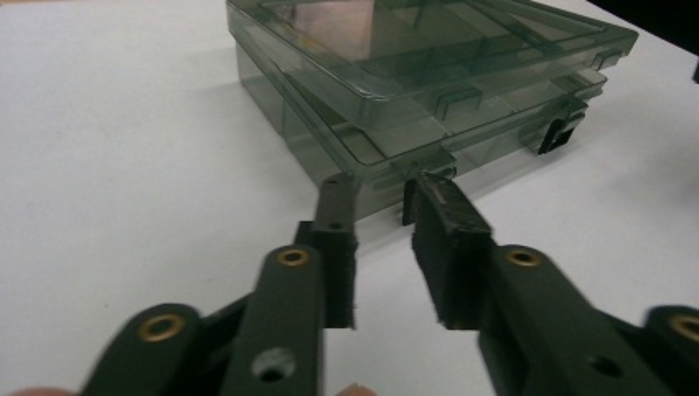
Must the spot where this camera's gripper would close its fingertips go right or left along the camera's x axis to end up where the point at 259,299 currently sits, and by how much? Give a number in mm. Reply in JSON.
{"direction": "left", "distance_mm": 25}

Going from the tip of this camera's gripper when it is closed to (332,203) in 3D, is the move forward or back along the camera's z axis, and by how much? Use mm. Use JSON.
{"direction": "back", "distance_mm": 27}

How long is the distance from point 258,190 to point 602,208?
0.197 m

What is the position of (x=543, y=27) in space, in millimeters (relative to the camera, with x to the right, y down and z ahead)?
(128, -113, 234)

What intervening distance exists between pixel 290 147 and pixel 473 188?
10.4 centimetres

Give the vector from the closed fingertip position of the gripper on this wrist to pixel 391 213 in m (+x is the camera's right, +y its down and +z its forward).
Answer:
(0.011, 0.006, 0.067)

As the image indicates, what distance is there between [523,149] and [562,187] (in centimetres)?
3.5

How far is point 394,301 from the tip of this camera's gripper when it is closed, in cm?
5.7

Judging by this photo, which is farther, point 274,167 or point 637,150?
point 637,150

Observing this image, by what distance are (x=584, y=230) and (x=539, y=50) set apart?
9.9 centimetres

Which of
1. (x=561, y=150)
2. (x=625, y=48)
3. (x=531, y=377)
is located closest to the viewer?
(x=531, y=377)

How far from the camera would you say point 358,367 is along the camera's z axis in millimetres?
131

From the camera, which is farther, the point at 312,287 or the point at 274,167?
the point at 274,167

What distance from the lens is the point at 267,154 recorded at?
19.1 centimetres

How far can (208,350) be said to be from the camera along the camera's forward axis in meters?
0.059

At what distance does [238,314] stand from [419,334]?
96 millimetres

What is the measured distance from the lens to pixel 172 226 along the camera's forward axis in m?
0.155

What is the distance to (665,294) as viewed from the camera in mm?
177

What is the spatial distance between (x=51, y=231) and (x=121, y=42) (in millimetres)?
149

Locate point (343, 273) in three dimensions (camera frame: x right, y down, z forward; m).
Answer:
(-0.001, 0.016, 0.076)

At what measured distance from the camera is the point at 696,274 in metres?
0.189

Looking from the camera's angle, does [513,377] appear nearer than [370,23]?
Yes

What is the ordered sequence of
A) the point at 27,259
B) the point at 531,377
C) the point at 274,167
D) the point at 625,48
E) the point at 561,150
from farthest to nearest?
the point at 561,150
the point at 625,48
the point at 274,167
the point at 27,259
the point at 531,377

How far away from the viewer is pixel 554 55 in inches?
6.81

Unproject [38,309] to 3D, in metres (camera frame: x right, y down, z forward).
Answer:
(-0.109, 0.039, 0.125)

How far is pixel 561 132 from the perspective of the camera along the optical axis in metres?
0.220

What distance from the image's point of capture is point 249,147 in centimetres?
19.2
